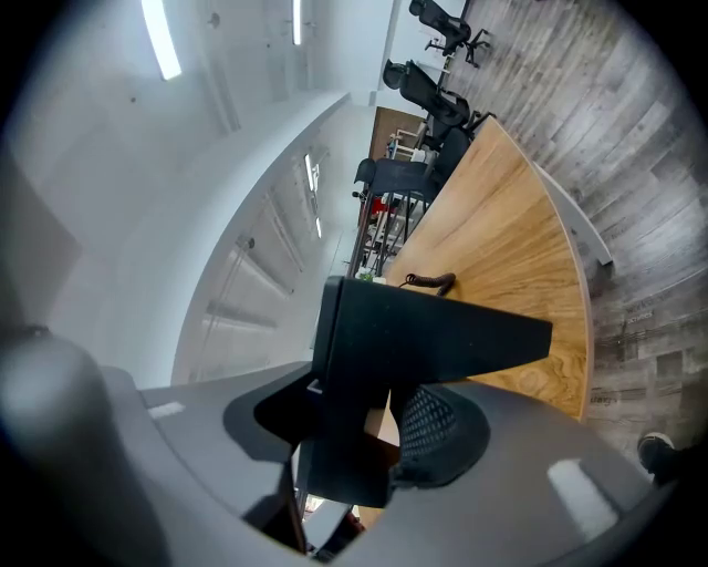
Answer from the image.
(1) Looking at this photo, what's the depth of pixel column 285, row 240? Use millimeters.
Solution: 5081 millimeters
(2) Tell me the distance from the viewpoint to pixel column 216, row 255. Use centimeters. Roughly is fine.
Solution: 119 centimeters
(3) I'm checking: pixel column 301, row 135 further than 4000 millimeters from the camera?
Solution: no
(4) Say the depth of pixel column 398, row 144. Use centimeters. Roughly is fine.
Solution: 352 centimeters
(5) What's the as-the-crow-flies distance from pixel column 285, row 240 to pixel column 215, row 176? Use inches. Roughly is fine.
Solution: 145 inches
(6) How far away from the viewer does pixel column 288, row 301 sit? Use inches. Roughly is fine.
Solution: 259 inches
